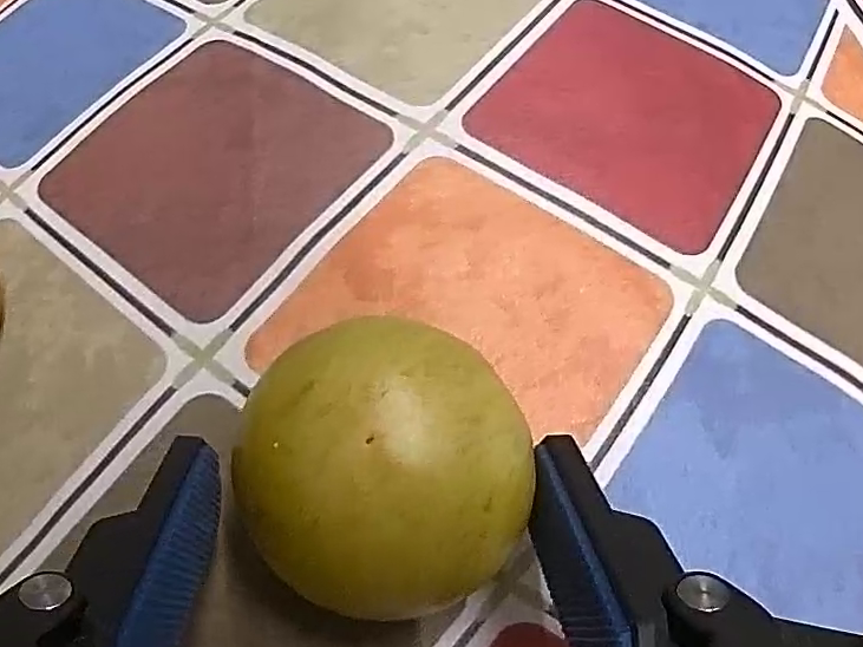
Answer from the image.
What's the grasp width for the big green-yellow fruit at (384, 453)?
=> From the image, the width of the big green-yellow fruit at (384, 453) is estimated at 4.4cm.
